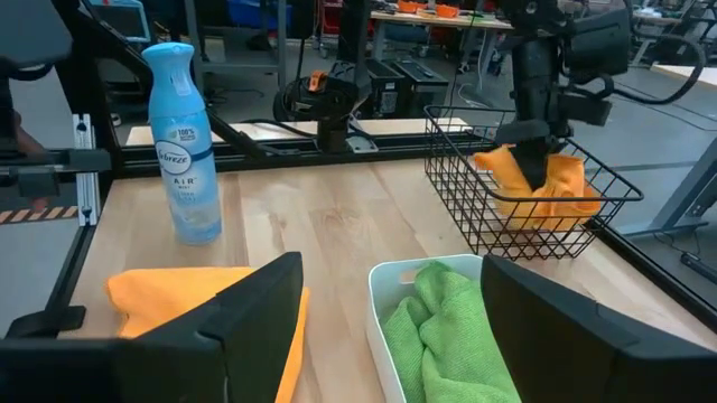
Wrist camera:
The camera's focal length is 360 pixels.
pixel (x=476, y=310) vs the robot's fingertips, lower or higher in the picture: Lower.
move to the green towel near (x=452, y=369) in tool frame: 62 mm right, 169 mm down, 125 mm forward.
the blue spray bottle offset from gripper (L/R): 195 mm left.
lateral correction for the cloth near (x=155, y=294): 212 mm left.
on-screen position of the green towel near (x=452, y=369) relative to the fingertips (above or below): Below.
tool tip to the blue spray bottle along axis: 274 mm.
